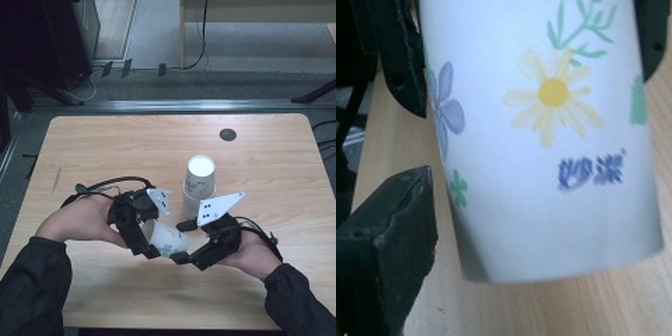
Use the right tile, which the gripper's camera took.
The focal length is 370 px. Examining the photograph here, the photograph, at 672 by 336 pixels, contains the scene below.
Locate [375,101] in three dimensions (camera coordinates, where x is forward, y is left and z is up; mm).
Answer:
(333, 111, 58)

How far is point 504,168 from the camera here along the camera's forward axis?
0.273 ft

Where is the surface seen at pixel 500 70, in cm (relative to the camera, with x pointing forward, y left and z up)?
(8.1, 0.1, 2.1)

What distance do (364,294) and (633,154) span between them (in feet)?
0.207

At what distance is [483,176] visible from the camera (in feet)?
0.279

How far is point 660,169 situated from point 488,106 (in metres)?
0.167

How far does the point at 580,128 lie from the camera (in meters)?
0.081

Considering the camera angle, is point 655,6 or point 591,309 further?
point 591,309

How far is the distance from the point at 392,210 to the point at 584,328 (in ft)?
0.434

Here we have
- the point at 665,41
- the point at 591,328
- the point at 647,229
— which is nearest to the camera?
the point at 647,229

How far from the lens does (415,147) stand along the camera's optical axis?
0.282 metres

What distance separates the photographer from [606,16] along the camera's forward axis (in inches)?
3.21

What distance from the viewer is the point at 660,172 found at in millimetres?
216

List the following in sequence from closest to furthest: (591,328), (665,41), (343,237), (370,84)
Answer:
(343,237) → (665,41) → (591,328) → (370,84)

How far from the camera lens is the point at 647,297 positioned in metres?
0.174

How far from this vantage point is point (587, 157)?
0.081m

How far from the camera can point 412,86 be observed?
103 millimetres

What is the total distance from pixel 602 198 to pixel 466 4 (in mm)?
52

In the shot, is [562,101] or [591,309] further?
[591,309]

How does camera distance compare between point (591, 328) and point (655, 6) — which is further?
point (591, 328)

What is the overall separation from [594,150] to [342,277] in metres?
0.056

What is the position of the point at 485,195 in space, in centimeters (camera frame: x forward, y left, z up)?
(8.5, 0.4, -0.6)
